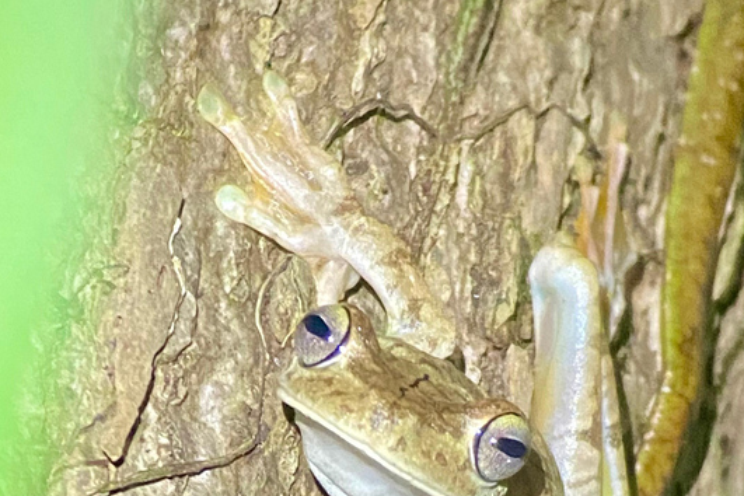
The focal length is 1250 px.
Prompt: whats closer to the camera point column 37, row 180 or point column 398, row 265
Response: point column 37, row 180

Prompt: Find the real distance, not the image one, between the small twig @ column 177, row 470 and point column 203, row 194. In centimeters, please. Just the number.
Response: 3.0

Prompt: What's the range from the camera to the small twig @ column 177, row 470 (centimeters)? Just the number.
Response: 13.5

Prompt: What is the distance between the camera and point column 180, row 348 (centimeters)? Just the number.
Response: 13.4

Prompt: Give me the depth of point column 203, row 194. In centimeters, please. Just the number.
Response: 13.7

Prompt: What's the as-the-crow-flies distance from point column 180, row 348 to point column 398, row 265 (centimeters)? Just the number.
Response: 3.1

